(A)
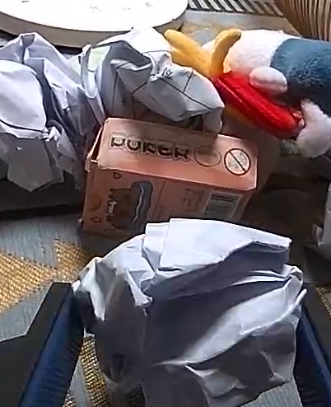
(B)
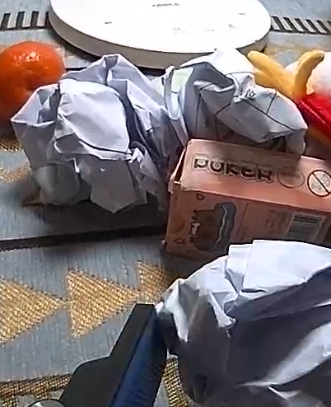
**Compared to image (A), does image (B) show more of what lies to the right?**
no

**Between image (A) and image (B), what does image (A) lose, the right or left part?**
left

